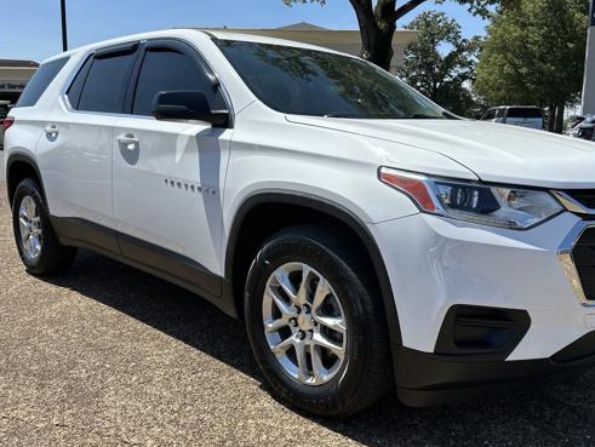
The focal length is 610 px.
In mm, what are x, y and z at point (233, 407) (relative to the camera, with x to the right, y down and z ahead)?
(-303, 872, 2932)

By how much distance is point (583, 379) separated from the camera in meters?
3.24

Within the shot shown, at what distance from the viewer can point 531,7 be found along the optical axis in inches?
1384

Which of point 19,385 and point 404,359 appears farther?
point 19,385

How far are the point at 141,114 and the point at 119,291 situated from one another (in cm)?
159

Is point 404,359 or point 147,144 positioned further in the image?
point 147,144

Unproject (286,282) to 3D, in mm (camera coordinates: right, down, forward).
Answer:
(-49, 270, 2799)

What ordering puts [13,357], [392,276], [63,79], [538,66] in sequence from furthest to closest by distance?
[538,66]
[63,79]
[13,357]
[392,276]

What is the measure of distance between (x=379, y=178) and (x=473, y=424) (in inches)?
49.5

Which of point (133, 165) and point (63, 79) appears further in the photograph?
point (63, 79)

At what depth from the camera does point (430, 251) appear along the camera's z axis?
2.22m

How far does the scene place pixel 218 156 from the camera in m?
3.10

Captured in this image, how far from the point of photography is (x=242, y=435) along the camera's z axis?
2.69 m

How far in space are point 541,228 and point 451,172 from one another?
1.25ft

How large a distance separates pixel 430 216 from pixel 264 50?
1.85m

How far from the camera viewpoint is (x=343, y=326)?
255cm

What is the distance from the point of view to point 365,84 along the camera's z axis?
375cm

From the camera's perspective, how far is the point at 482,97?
4814 cm

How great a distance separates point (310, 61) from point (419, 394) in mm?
2185

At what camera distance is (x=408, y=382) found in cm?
239

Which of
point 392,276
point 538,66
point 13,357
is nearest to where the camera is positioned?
point 392,276

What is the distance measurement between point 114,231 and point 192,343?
889mm

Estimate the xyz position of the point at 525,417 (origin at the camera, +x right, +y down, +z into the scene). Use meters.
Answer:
(1.07, 0.91, 2.84)
